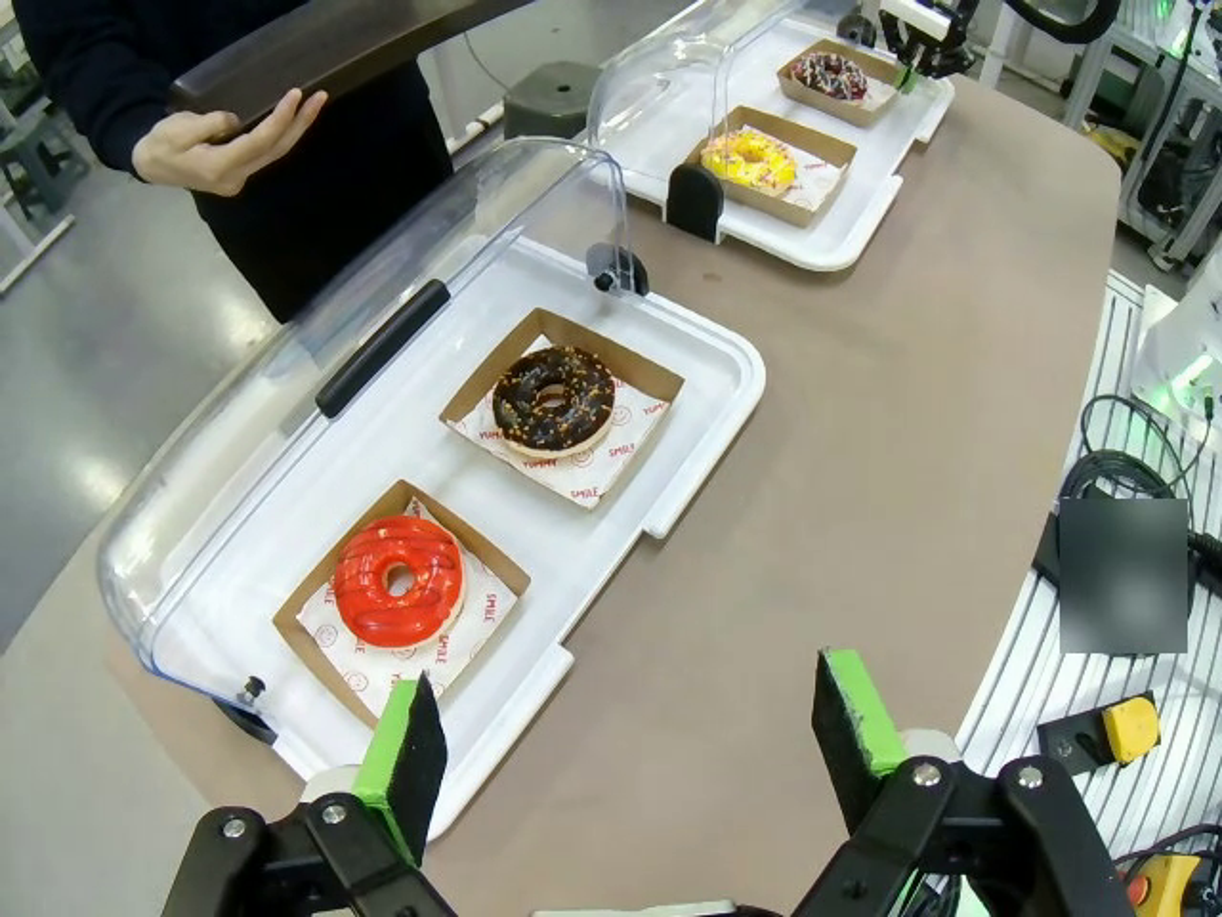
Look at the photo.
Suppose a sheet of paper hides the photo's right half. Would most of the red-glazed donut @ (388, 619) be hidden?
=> no
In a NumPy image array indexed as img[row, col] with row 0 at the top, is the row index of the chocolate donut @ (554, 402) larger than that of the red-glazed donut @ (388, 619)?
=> no
